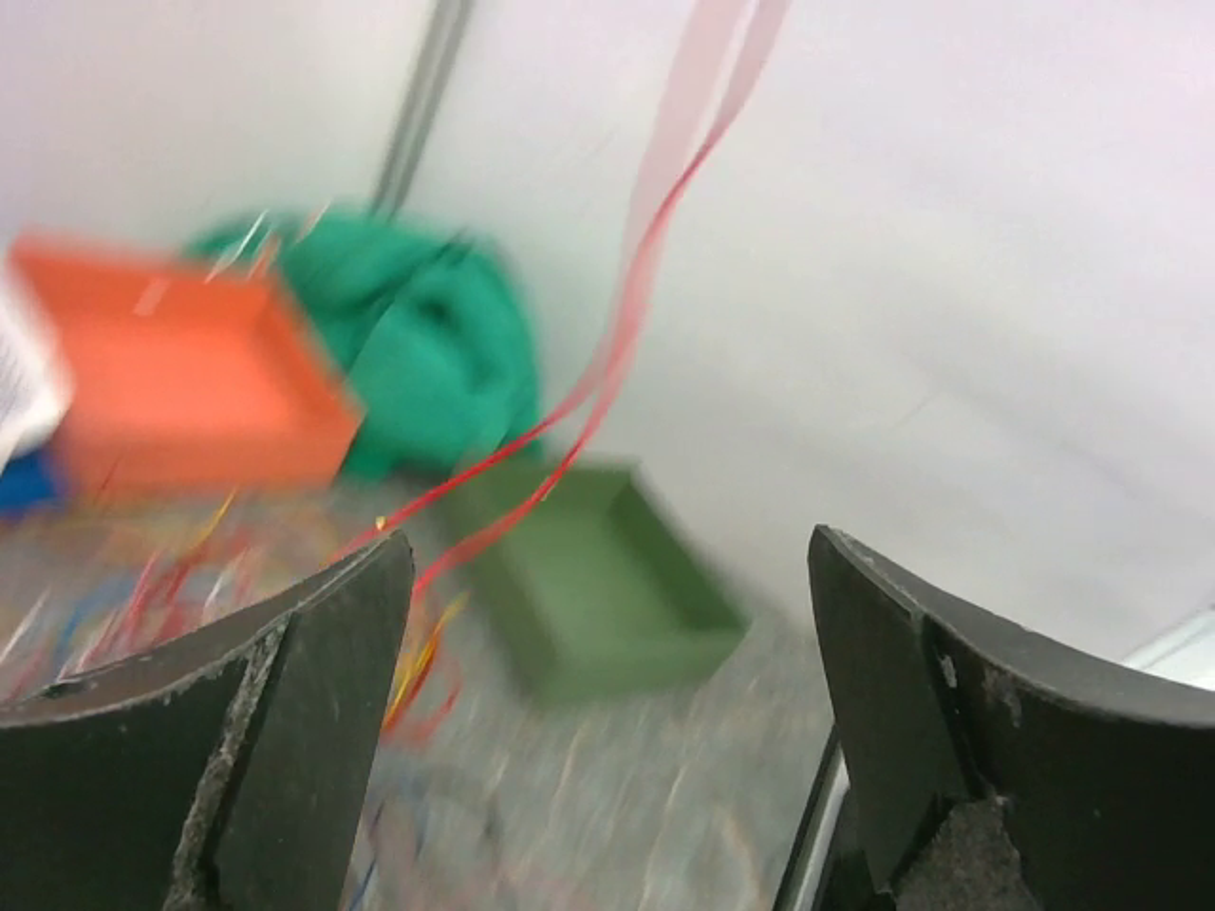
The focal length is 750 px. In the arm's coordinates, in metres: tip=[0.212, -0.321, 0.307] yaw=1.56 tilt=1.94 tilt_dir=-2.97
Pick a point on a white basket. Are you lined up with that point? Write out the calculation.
White basket: at (35, 388)
Where the gripper would land if lowered straight down: below the image
Gap right in the image ≈ -0.234 m
Gap up in the image ≈ 0.208 m
Image right, in the arm's axes = (cos(yaw), sin(yaw)) = (cos(1.56), sin(1.56)) = (0.011, 1.000)
Image up, in the arm's axes = (-sin(yaw), cos(yaw)) = (-1.000, 0.011)
Move = gap right × image right + gap up × image up = -0.234 × (0.011, 1.000) + 0.208 × (-1.000, 0.011) = (-0.211, -0.232) m
New position = tip + move = (0.212, -0.321) + (-0.211, -0.232) = (0.001, -0.553) m
Length of the move = √((-0.211)² + (-0.232)²) = 0.314 m
Lined up (within 0.02 m)? 0.314 ≥ 0.02, so no
